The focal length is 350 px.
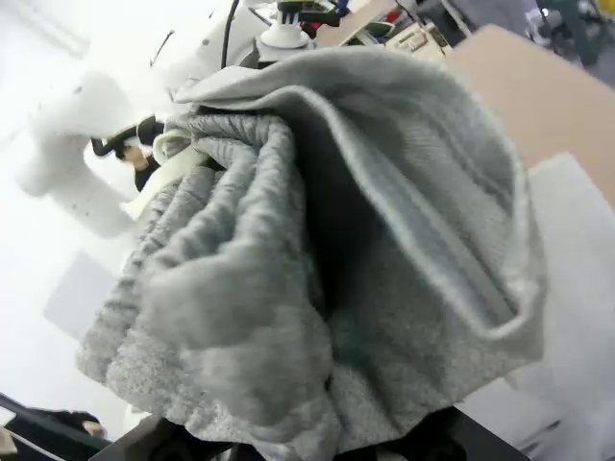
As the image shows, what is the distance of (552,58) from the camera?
1.243ft

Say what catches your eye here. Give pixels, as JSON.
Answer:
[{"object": "bunched waistband", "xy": [221, 288]}]

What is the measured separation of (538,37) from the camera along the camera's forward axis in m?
1.542

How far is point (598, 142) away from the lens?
0.274 meters

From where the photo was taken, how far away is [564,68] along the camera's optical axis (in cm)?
35.2

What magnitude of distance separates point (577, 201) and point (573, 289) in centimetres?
9.7

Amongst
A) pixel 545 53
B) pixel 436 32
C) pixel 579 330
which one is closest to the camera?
pixel 579 330

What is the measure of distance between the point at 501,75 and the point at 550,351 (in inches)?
17.28

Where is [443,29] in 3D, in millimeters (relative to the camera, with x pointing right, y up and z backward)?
(1047, 1635, -2203)

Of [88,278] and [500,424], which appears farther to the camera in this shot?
[88,278]

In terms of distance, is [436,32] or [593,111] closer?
[593,111]

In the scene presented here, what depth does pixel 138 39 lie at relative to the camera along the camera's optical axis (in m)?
2.863

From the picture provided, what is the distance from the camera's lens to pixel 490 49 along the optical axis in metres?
0.509

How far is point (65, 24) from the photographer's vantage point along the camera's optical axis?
98.08 inches

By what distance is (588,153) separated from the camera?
0.281 metres

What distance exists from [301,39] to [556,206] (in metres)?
0.293

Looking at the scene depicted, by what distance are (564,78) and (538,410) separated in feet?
1.380

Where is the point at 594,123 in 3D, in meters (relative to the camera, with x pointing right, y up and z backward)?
(0.329, 0.135, -0.285)
